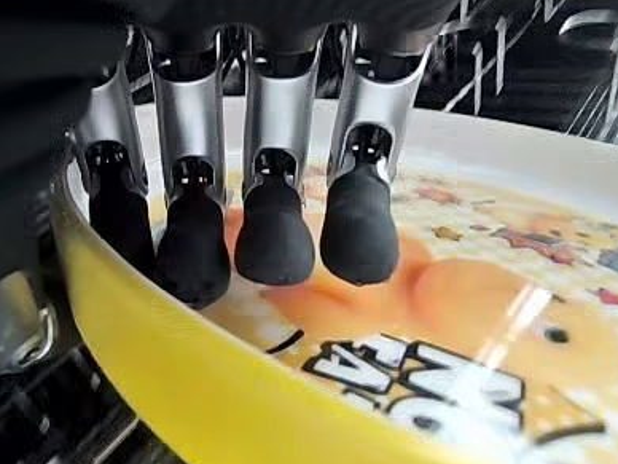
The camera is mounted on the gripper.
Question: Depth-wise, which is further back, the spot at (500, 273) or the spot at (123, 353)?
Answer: The spot at (500, 273) is deeper.

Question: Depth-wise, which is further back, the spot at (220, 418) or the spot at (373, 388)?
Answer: The spot at (373, 388) is deeper.

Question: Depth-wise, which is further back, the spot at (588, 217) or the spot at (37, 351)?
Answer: The spot at (588, 217) is deeper.

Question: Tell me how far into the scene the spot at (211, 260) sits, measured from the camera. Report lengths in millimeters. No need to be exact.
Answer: 108 millimeters or so.

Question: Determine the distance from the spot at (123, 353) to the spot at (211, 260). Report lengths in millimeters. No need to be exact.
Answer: approx 33 millimeters

